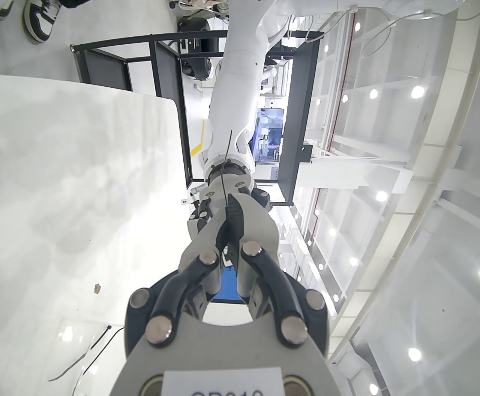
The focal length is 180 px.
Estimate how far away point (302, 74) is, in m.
0.757
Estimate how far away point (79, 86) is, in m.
0.197
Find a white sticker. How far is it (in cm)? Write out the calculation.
Location: (252, 381)
Edge pixels: (163, 381), (282, 381)
Span in the image = 282 - 163 = 119 px
Real span ≈ 3.3 cm
Depth = focal length * real span / span in the image = 180 * 3.3 / 119 = 5.0 cm
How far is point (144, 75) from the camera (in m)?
1.128
